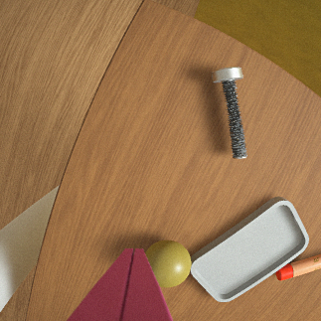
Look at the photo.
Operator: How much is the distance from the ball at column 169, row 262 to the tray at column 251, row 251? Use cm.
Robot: 8.5 centimetres
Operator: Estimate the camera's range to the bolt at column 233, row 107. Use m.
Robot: 0.171 metres
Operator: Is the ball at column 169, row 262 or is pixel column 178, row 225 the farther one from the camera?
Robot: pixel column 178, row 225
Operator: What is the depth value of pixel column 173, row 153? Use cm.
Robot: 19.3 centimetres
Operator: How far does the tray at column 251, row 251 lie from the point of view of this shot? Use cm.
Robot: 20.5 centimetres
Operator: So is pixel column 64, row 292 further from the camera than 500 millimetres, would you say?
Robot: no
